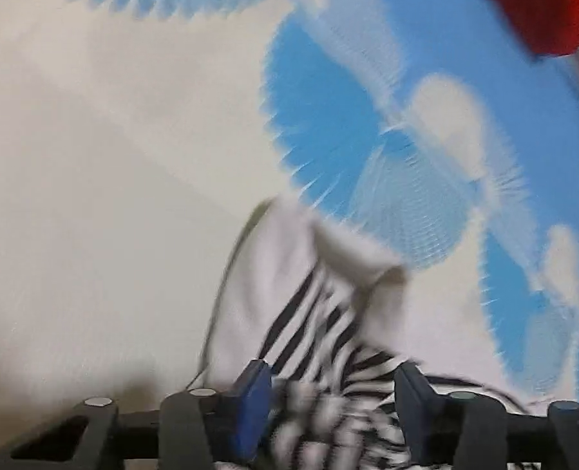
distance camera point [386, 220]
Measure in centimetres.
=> Roughly 37.7 cm.
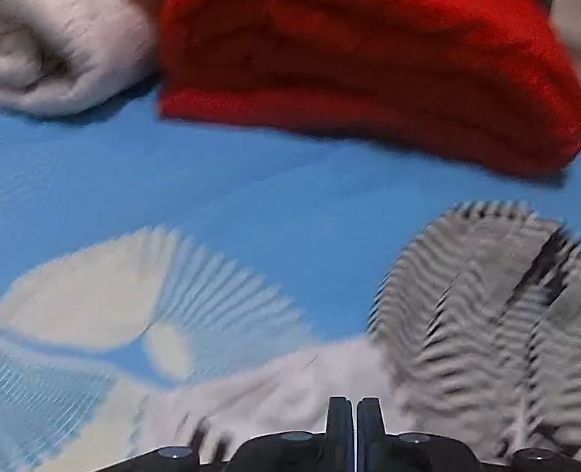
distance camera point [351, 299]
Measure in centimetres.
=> Roughly 47.0 cm.
